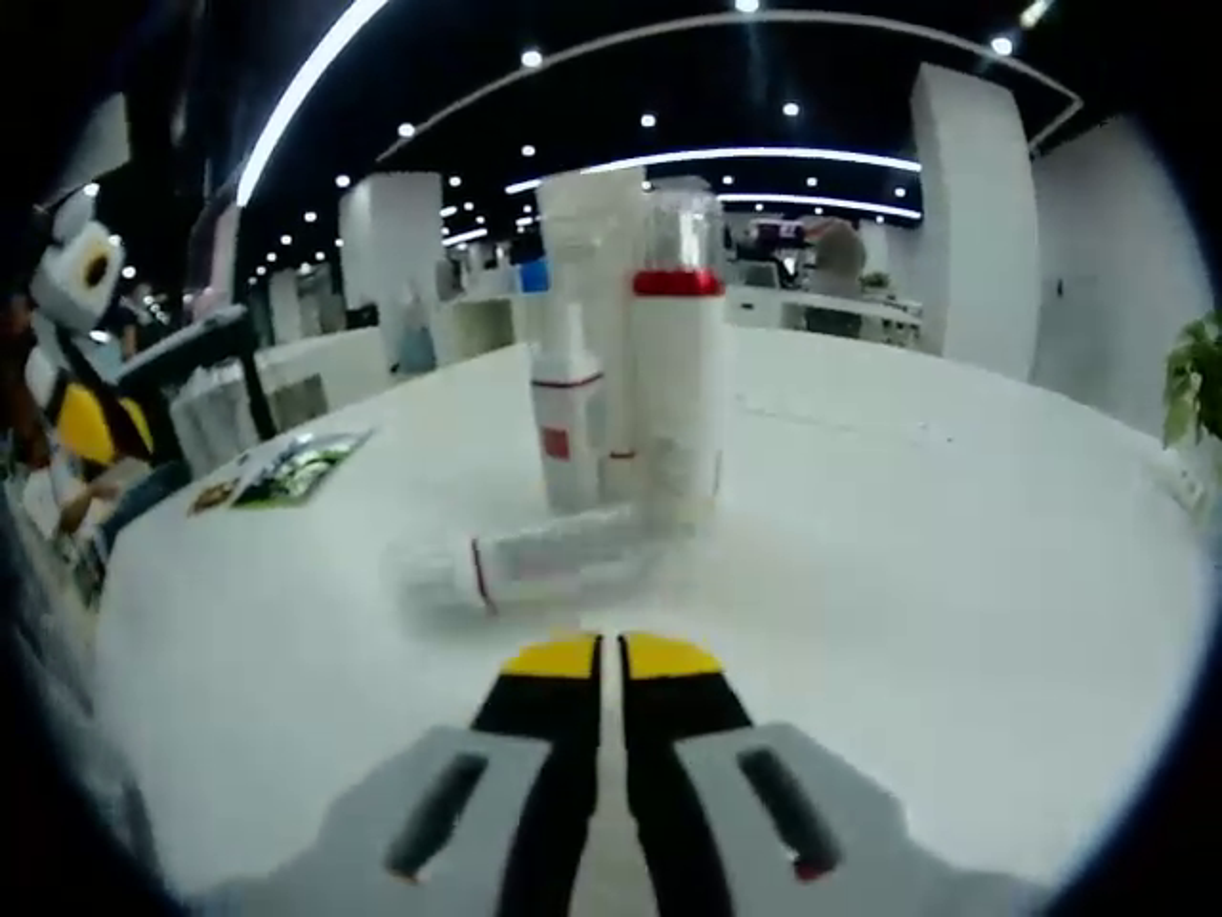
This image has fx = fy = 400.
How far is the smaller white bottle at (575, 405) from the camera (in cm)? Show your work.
Actual size ≈ 3.2 cm
Endpoints: (533, 405), (604, 405)
Apparent size = 604 - 533 = 71 px
Distance = focal length × actual size / apparent size = 400 × 3.2 / 71 = 18.0 cm
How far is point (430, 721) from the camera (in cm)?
10.7
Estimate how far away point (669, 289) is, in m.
0.15
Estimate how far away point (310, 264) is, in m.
3.73
